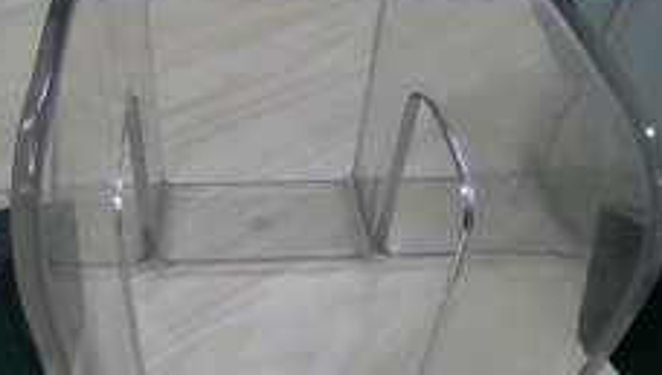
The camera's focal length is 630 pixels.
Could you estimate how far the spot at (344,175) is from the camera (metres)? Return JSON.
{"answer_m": 0.27}
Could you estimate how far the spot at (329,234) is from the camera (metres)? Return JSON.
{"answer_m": 0.24}
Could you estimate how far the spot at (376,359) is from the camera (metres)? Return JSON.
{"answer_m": 0.20}
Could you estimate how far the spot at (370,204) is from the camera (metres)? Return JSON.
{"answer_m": 0.25}
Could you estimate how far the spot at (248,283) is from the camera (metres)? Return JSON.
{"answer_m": 0.22}
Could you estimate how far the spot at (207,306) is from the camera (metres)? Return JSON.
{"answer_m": 0.21}
